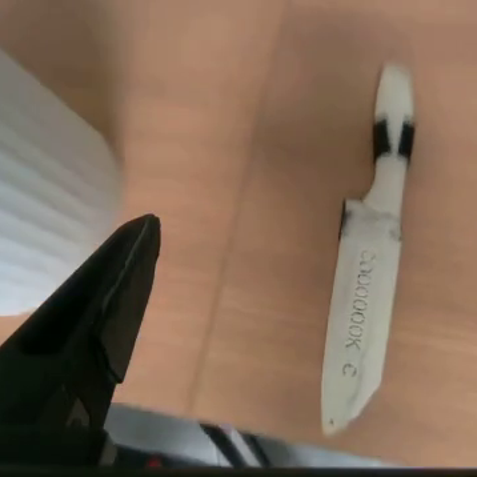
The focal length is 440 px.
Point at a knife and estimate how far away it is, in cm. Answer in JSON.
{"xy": [371, 236], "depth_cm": 32.1}
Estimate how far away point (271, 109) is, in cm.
37.6
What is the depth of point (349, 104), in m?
0.373
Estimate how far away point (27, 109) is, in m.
0.244
